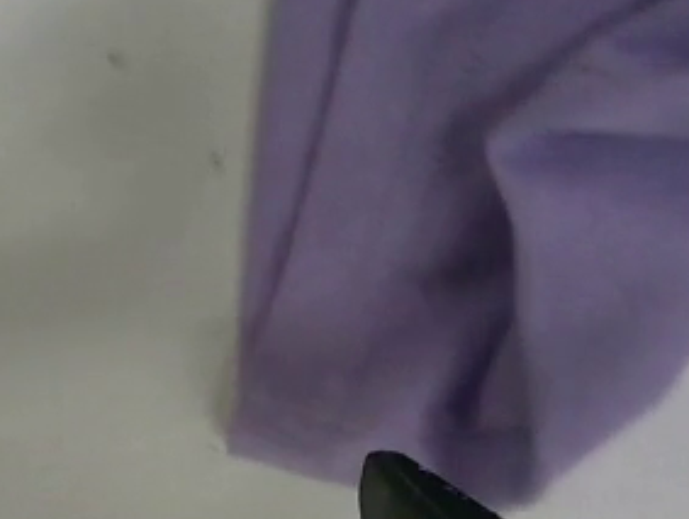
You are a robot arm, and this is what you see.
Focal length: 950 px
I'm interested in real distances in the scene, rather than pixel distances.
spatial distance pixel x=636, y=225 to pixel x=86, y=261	9.7 cm
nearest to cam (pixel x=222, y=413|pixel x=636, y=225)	pixel x=636, y=225
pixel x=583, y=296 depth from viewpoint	16.6 cm
